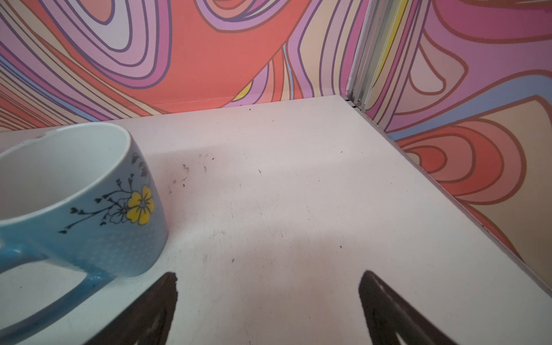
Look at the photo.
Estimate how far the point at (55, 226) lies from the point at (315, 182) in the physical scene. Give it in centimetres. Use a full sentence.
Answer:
The estimated distance from the point at (55, 226) to the point at (315, 182) is 22.1 cm.
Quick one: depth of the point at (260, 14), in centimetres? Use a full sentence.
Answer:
Looking through the camera, the point at (260, 14) is about 33.1 cm away.
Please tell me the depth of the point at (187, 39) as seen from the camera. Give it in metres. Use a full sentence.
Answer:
The range from the camera to the point at (187, 39) is 0.334 m.
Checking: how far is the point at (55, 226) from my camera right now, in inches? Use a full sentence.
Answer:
The z-distance from the camera to the point at (55, 226) is 3.8 in.
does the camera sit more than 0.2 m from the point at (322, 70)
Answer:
yes
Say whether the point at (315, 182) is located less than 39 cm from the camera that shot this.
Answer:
yes
